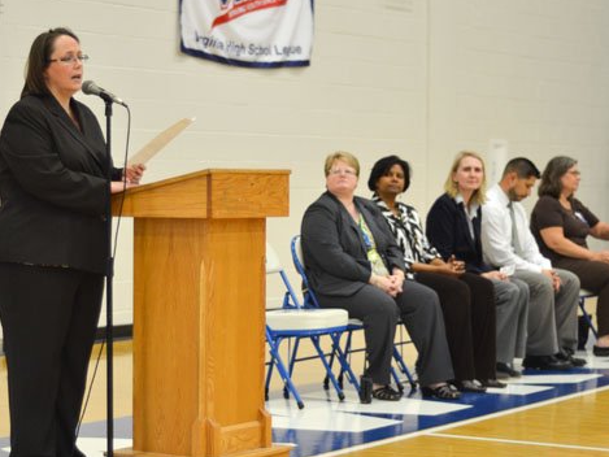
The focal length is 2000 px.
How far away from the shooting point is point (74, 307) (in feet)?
21.6

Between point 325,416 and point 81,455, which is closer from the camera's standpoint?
point 81,455

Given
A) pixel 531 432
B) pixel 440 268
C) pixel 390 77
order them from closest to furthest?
pixel 531 432, pixel 440 268, pixel 390 77

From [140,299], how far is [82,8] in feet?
19.9

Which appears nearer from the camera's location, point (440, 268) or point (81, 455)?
point (81, 455)

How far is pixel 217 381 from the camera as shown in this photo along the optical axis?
20.9 ft

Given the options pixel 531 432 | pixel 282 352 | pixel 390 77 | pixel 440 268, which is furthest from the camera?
pixel 390 77

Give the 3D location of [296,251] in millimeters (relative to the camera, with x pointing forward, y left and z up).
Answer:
(9861, 38, -112)

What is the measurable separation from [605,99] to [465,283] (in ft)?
36.6

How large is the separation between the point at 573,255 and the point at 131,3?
3.26 meters

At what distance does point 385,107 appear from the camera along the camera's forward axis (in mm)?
16082

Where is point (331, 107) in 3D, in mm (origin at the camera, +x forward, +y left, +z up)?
(15221, -207, 922)

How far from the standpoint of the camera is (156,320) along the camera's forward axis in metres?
6.48

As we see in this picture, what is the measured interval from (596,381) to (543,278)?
2.31 feet

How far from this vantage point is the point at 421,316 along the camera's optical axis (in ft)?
31.0

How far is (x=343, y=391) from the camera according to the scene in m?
9.74

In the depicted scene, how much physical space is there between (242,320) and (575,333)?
5197 mm

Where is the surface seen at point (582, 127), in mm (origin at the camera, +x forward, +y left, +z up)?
(20017, -2767, 1002)

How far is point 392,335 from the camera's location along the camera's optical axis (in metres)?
9.20

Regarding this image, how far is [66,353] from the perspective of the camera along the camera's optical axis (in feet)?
21.5

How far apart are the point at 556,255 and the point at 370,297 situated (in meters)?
2.99

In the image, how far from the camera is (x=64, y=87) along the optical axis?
6.45 m
